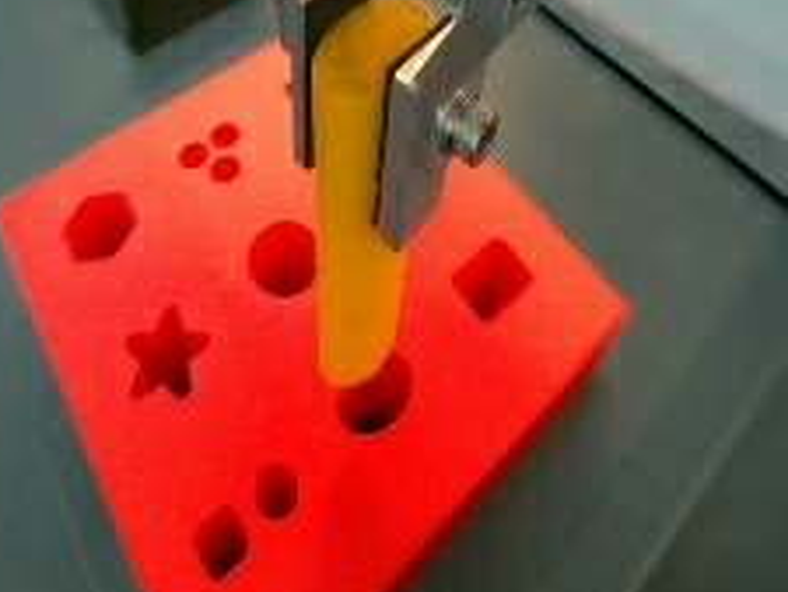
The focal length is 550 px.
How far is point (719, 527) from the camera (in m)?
0.240
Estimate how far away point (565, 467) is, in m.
0.275
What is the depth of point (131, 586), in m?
0.247
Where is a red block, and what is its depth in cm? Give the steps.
Position in the image: (267, 516)
Edge pixels: (67, 163), (441, 537)
Size in pixels = sqrt((441 - 67)^2 + (537 - 163)^2) = 529 px
True size: about 23.5 cm
Depth = focal length * true size / size in pixels = 550 * 23.5 / 529 = 24.4 cm
